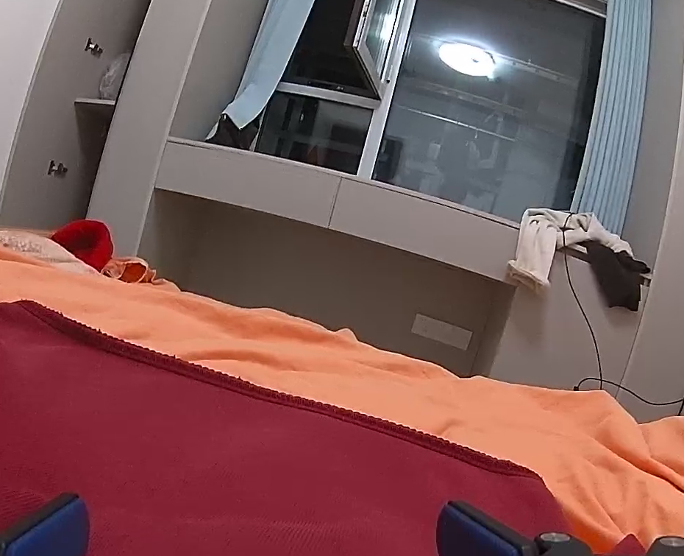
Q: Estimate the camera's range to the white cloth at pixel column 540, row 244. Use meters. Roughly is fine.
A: Roughly 1.7 meters.
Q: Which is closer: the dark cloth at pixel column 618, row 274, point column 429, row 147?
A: The closer one is the dark cloth at pixel column 618, row 274.
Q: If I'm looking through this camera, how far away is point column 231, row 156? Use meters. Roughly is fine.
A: Looks like 2.0 meters.
